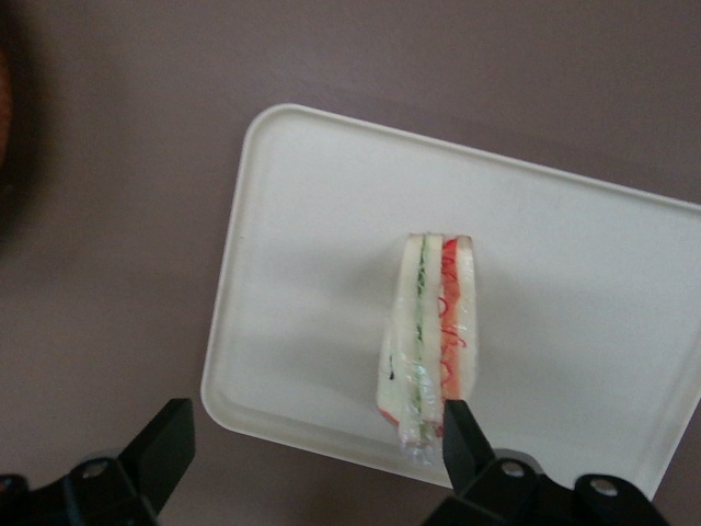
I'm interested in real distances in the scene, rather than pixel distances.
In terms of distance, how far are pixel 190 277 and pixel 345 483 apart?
221 millimetres

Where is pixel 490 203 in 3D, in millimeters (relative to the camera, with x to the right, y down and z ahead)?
(100, -48, 309)

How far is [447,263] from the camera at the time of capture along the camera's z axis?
0.873 feet

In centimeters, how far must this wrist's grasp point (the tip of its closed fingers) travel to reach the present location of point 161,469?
6.0

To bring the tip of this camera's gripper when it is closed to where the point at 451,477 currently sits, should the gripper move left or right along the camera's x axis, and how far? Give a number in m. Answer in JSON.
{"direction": "right", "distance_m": 0.043}

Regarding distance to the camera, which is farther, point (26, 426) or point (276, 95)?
point (26, 426)

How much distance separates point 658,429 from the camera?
0.33 m

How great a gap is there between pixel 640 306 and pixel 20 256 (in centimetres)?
49.2

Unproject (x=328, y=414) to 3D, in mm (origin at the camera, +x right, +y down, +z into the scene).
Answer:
(-21, 122, 354)

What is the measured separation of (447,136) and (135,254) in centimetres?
26.0

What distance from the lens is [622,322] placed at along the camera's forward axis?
1.044 ft

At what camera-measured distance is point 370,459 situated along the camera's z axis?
35.9 centimetres

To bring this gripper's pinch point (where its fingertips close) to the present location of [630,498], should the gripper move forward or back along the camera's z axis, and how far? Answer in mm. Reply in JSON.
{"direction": "back", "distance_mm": 72}

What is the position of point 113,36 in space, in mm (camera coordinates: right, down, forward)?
(-175, -169, 307)

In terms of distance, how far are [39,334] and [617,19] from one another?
0.50 m

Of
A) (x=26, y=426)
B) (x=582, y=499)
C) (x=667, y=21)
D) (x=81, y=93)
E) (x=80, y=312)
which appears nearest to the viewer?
(x=582, y=499)

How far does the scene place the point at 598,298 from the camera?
31.6 cm

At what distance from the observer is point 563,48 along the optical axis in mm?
286

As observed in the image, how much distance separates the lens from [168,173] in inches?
12.81

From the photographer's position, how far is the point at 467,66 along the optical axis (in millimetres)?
293

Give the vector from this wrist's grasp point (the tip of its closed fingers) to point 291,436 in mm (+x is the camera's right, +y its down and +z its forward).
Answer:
(-40, 90, 196)

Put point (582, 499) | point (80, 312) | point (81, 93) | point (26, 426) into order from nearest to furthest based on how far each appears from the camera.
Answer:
point (582, 499) → point (81, 93) → point (80, 312) → point (26, 426)

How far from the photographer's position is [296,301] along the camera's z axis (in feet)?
1.10

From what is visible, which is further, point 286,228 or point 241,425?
point 241,425

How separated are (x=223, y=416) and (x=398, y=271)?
0.19 meters

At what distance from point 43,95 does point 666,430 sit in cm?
54.5

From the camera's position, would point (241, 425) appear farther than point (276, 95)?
Yes
